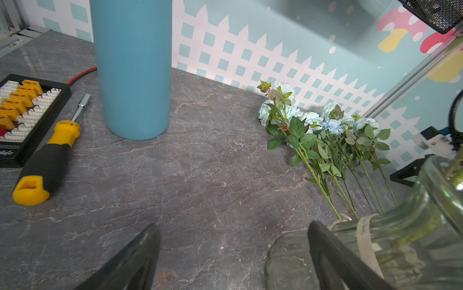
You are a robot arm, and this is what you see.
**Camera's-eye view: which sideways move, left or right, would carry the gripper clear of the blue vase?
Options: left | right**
right

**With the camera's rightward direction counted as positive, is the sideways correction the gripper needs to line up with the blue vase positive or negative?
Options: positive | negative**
negative

